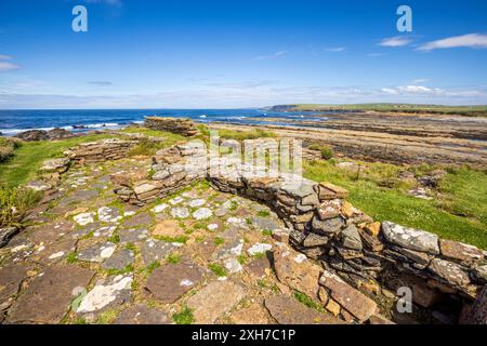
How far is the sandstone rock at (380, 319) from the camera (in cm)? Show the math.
Opposite edges: (369, 322), (395, 323)
Real span ≈ 32.9 cm
Span in the image = sqrt((395 - 369)^2 + (323 - 322)^2) = 26 px
Focal length ≈ 210 px
Distance = focal length * real span / span in the image = 210 * 32.9 / 26 = 265.7 cm
